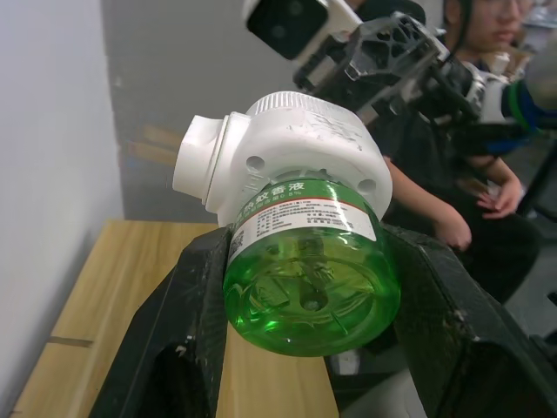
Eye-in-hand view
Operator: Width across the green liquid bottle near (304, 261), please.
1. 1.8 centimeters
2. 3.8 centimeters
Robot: 2. 3.8 centimeters
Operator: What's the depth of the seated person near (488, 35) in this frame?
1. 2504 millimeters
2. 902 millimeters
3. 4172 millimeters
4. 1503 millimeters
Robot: 2. 902 millimeters
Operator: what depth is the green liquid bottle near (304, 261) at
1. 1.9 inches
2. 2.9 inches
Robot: 2. 2.9 inches
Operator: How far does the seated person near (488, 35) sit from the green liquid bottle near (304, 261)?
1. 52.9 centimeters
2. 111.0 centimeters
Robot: 2. 111.0 centimeters
